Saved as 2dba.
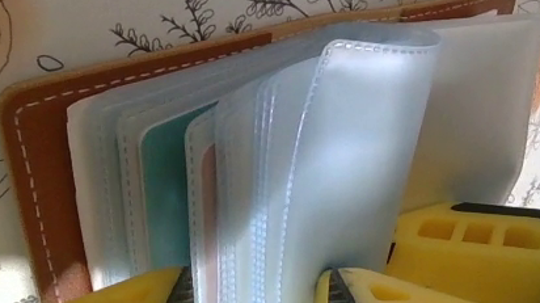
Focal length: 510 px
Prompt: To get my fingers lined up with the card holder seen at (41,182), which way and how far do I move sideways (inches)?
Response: left by 1.6 inches

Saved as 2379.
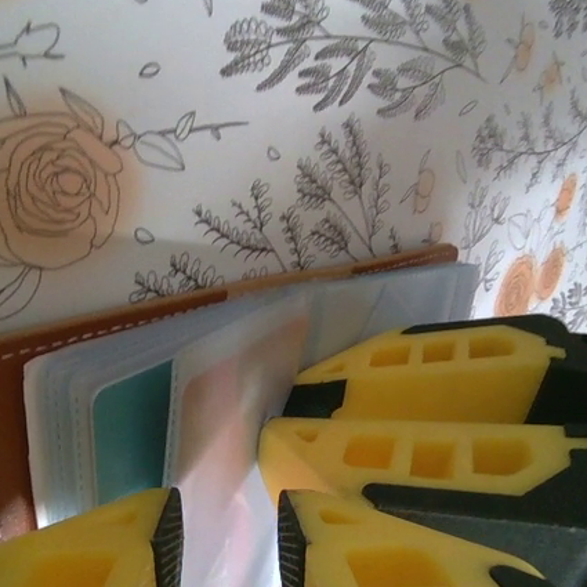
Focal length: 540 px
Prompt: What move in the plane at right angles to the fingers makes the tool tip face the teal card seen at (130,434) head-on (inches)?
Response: left by 0.7 inches; up by 0.3 inches

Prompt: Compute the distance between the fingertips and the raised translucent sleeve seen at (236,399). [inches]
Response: 1.2 inches

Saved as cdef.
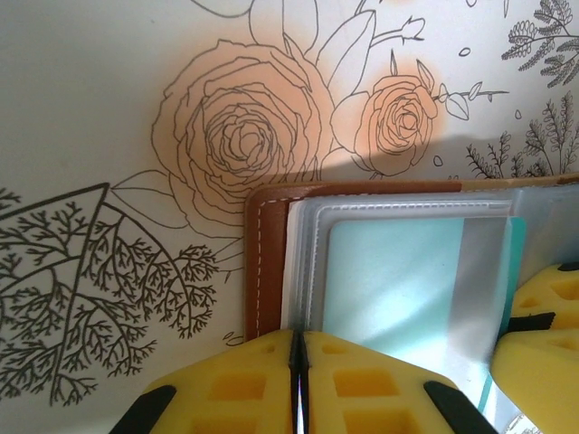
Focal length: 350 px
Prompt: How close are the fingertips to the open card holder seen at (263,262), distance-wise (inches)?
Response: 1.1 inches

